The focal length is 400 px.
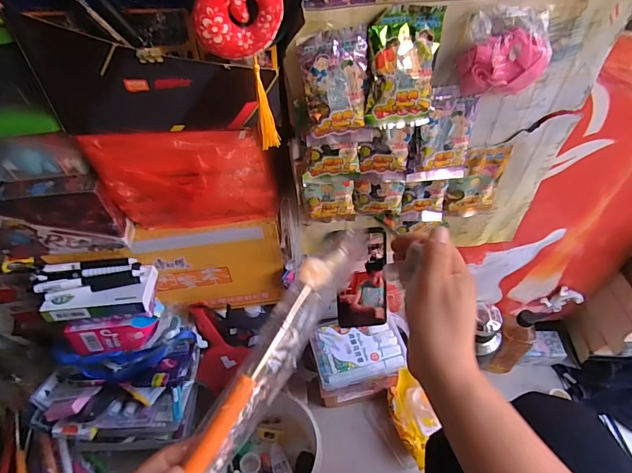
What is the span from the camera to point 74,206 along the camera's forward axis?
0.465 m

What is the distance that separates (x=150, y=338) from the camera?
610 millimetres

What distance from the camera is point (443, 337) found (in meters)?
0.298

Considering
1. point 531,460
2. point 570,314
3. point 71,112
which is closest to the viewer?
point 531,460

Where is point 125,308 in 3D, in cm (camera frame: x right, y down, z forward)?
(-26.2, 10.0, 55.2)

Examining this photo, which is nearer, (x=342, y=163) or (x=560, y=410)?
(x=560, y=410)

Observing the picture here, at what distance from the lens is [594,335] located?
80.7cm

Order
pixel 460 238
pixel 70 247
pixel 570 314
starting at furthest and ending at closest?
pixel 570 314 > pixel 460 238 > pixel 70 247

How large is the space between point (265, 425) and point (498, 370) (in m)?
0.485

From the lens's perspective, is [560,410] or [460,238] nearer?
[560,410]

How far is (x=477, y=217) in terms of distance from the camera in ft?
1.878

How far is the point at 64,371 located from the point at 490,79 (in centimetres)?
71.8

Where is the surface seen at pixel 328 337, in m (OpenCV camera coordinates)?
(0.019, 0.158, 0.630)

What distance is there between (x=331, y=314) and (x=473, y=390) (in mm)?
383

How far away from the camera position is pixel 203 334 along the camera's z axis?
0.679 meters

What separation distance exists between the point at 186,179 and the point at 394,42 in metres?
0.275

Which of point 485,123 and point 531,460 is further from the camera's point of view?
point 485,123

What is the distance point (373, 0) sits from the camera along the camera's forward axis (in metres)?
0.350

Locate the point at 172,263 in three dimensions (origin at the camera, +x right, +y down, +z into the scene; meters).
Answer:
(-0.217, 0.041, 0.607)

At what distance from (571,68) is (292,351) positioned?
40.0 cm

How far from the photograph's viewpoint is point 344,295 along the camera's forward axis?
0.612 metres

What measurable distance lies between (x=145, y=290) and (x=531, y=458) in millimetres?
489

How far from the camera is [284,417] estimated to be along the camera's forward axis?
2.599 ft
